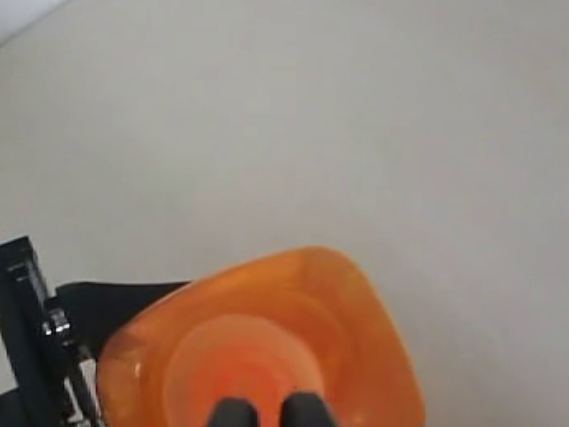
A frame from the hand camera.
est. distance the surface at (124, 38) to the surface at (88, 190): 16.3 cm
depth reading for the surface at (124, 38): 67.1 cm
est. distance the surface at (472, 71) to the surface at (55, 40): 35.5 cm
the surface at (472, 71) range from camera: 55.0 cm
